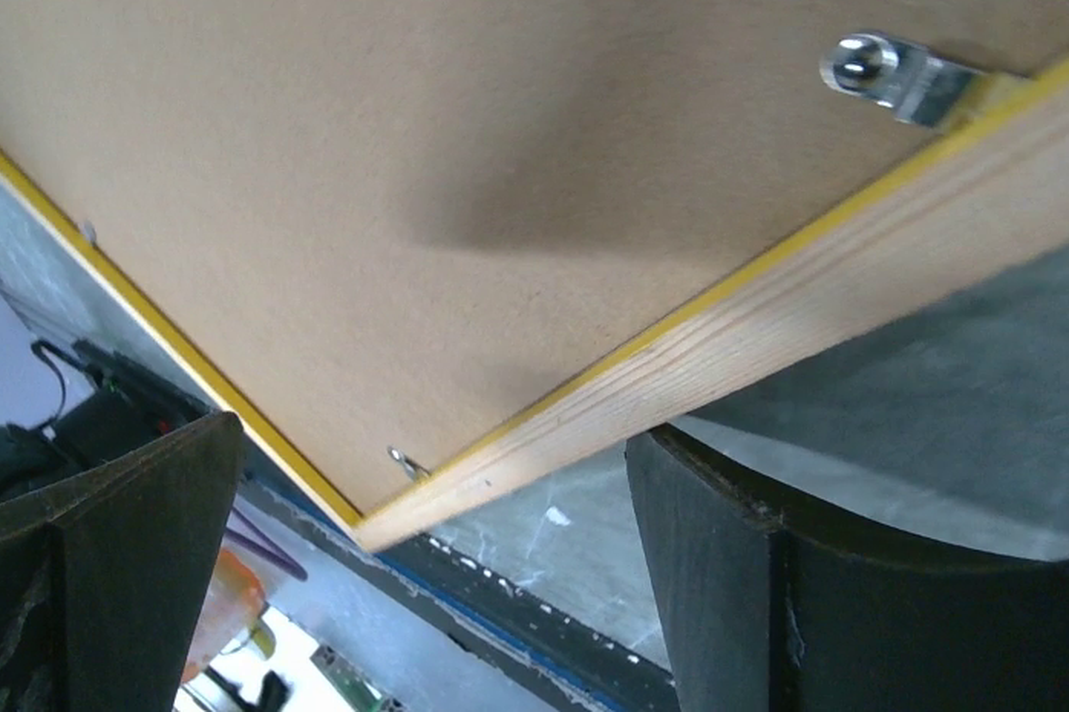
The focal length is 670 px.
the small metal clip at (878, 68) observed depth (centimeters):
8.3
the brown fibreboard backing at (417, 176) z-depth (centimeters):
15.0
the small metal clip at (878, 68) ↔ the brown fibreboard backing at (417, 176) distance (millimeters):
92
